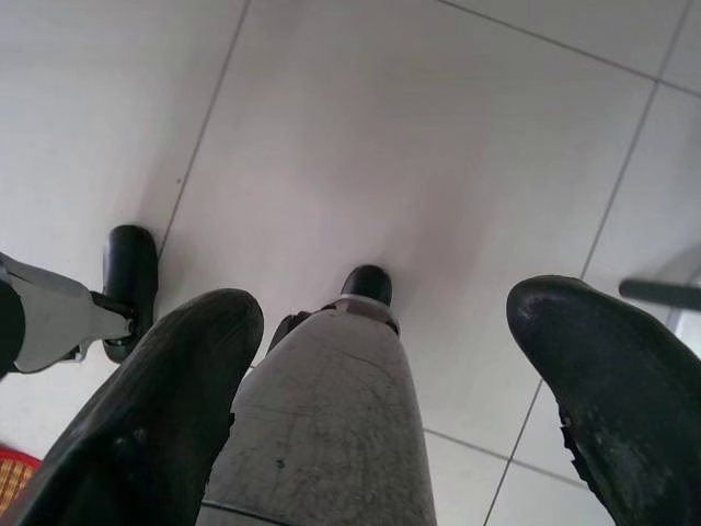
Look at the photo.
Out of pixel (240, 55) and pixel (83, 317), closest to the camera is pixel (83, 317).
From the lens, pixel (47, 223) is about 64 centimeters away.
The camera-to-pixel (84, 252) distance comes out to 64 centimeters.
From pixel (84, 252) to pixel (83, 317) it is 22 centimeters.
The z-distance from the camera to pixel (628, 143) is 61 centimeters.
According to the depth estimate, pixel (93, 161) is 64 centimeters from the camera.
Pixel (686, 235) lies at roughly 61 centimeters from the camera.
